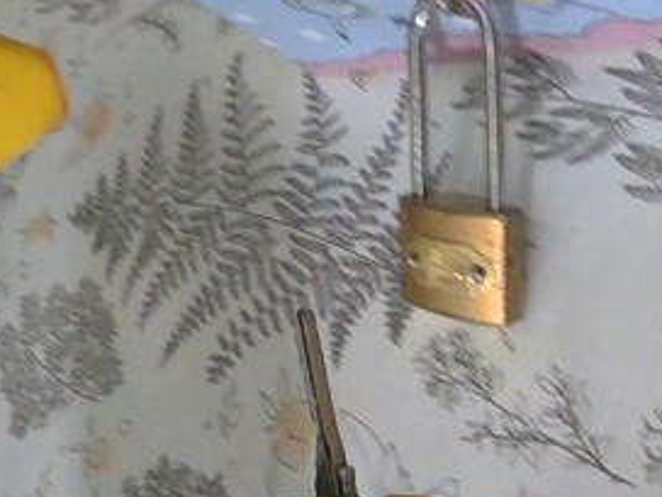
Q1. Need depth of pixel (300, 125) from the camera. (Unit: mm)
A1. ~278 mm

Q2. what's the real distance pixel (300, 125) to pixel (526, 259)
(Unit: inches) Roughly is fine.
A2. ~4 in

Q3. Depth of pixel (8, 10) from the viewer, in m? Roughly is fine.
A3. ~0.42 m

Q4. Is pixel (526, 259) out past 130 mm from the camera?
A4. yes

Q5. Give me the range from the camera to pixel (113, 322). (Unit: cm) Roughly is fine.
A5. ~31 cm

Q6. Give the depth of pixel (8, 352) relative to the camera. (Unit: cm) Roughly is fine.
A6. ~34 cm

